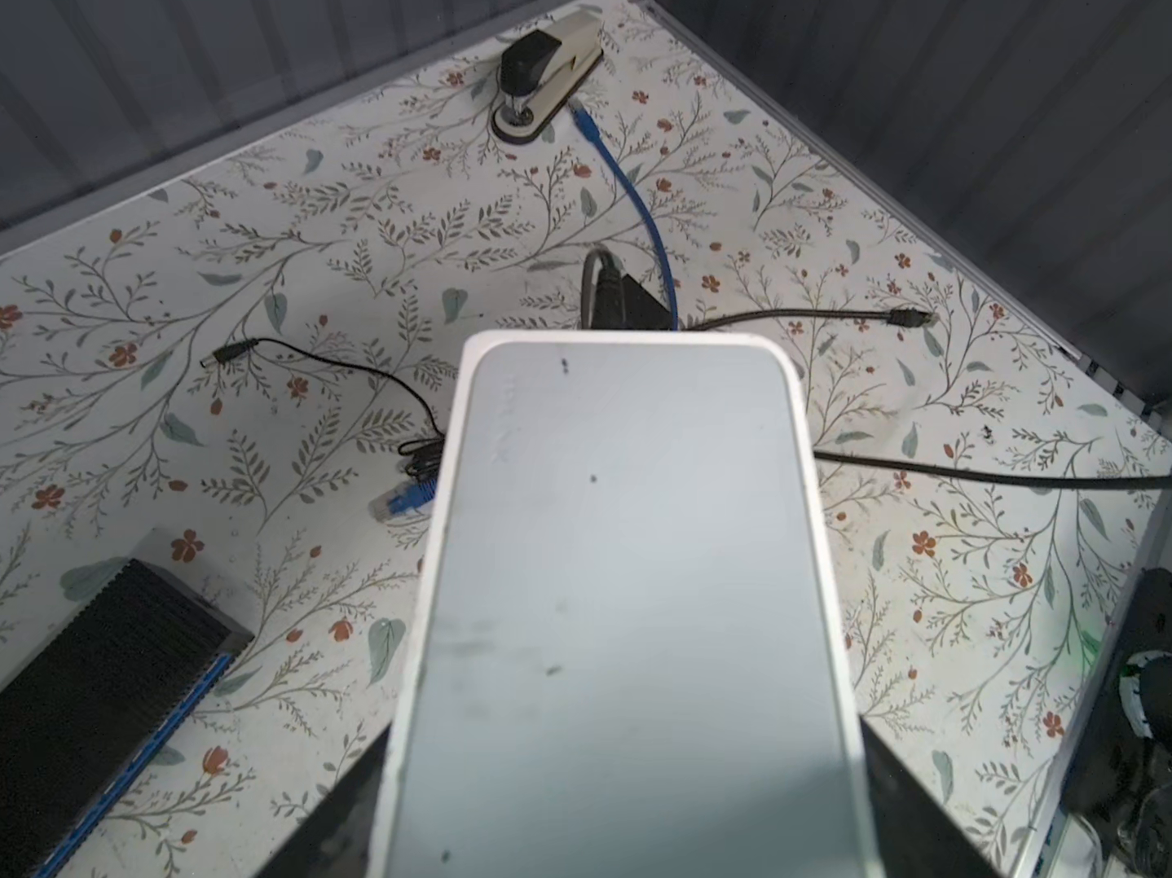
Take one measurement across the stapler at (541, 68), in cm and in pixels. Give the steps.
True size ≈ 14.2 cm
Edges: (492, 129), (587, 12)
Size in the image = √((587 - 492)² + (129 - 12)²) = 151 px
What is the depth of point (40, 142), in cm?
37.6
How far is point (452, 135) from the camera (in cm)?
47.6
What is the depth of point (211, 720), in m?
0.29
